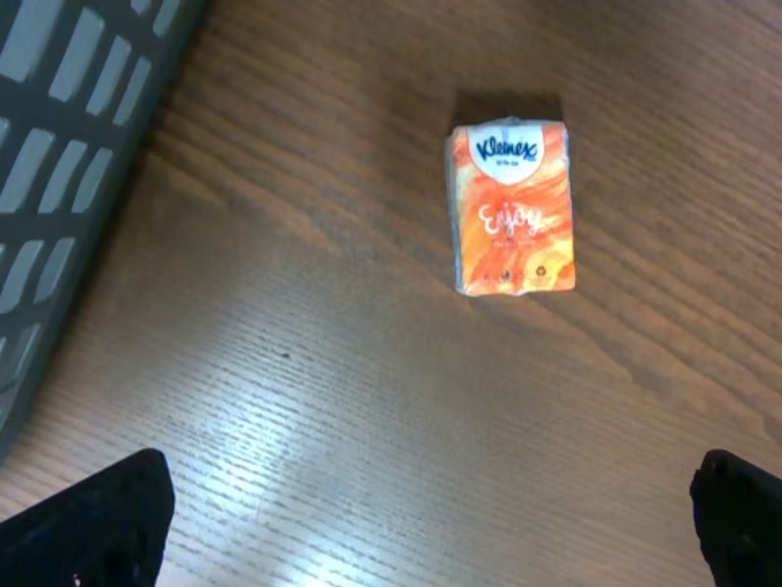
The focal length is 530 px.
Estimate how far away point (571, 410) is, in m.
0.272
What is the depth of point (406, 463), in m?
0.268
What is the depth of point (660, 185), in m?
0.265
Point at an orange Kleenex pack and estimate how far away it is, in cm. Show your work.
Position in the image: (509, 154)
Edges: (505, 120), (515, 294)
Span in pixels = sqrt((515 - 505)^2 + (294 - 120)^2) = 174 px
Real span ≈ 7.6 cm
Depth = focal length * real span / span in pixels = 530 * 7.6 / 174 = 23.1 cm
